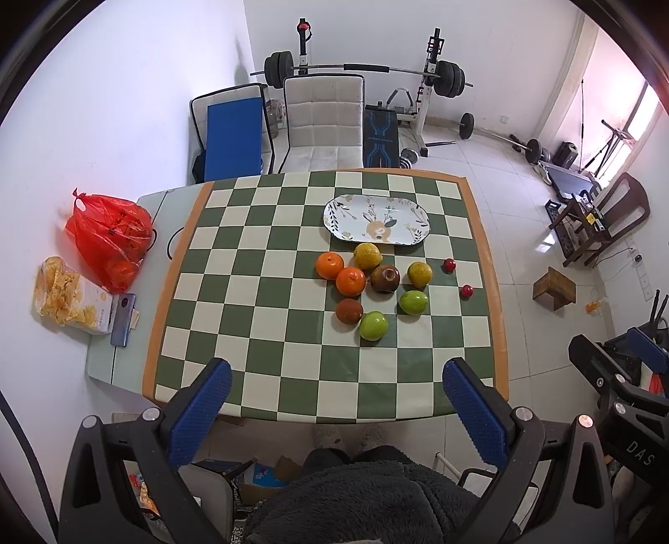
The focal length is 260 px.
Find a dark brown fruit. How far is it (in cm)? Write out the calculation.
Location: (349, 310)
Endpoints: (335, 311), (363, 311)
Size in pixels = 363 - 335 = 28 px
True size ≈ 5.6 cm
Depth = focal length × true size / size in pixels = 260 × 5.6 / 28 = 52.0 cm
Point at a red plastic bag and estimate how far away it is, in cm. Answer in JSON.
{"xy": [124, 233], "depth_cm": 54.2}
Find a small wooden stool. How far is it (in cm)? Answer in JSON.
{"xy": [556, 284], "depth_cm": 114.3}
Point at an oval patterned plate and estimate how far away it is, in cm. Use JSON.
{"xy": [356, 218], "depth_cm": 66.2}
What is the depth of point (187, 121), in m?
0.974
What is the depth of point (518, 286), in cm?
137.0
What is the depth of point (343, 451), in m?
0.905
